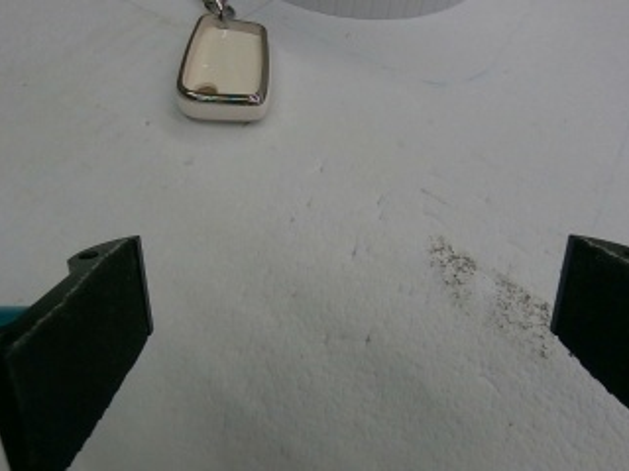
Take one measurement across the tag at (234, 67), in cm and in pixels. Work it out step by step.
Actual size ≈ 3.8 cm
Endpoints: (181, 67), (268, 67)
Size in pixels = 268 − 181 = 87 px
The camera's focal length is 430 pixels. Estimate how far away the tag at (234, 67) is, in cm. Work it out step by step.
Distance from the camera = focal length × actual size ÷ size in pixels = 430 × 3.8 ÷ 87 = 18.8 cm
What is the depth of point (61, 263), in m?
0.15
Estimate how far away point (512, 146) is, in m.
0.19
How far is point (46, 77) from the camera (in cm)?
20.3
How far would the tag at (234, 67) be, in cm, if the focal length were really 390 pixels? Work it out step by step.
Distance from the camera = focal length × actual size ÷ size in pixels = 390 × 3.8 ÷ 87 = 17.0 cm
